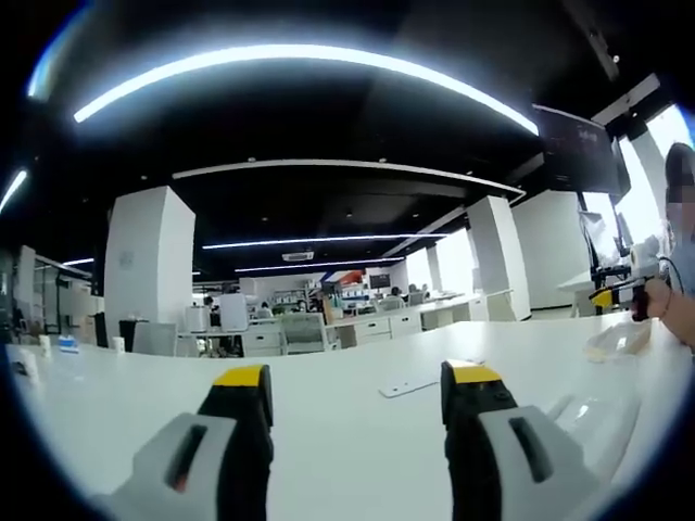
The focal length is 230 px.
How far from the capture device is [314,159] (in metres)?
2.629

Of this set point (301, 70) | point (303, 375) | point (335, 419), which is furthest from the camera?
point (301, 70)

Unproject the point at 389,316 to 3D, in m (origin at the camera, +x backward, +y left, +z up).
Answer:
(-2.530, -0.407, -0.644)

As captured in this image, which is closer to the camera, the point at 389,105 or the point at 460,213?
the point at 389,105

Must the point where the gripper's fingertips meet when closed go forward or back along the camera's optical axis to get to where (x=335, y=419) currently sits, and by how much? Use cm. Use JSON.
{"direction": "forward", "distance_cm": 21.2}

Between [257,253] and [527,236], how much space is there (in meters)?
6.278

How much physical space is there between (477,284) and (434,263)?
51.30 inches

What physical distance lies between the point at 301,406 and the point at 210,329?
2394 mm

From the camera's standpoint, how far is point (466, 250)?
17.007 feet

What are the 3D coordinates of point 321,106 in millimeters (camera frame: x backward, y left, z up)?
(-2012, 332, 1610)

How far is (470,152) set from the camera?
2954mm

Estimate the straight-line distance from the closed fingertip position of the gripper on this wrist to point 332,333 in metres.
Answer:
2.375

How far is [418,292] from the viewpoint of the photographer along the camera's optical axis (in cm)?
491.5

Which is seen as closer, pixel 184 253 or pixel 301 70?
pixel 301 70

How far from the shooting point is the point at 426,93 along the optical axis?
6.294 feet

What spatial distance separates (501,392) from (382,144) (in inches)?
123.84

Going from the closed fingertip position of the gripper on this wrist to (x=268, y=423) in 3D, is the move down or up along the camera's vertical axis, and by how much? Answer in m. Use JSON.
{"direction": "down", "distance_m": 0.021}

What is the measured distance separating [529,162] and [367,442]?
4.761 metres

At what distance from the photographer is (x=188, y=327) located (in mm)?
1997

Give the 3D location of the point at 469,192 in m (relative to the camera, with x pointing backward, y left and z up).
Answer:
(-4.013, -2.315, 1.336)

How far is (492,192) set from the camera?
4.022 metres

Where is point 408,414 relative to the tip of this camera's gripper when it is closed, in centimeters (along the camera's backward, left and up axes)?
(-20.0, -9.9, -21.8)

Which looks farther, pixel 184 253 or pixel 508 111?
pixel 184 253

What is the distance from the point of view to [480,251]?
4274 mm

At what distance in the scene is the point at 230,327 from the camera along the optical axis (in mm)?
2101

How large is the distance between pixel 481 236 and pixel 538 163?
201.0 cm

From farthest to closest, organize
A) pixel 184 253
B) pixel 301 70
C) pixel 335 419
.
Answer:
pixel 184 253 > pixel 301 70 > pixel 335 419
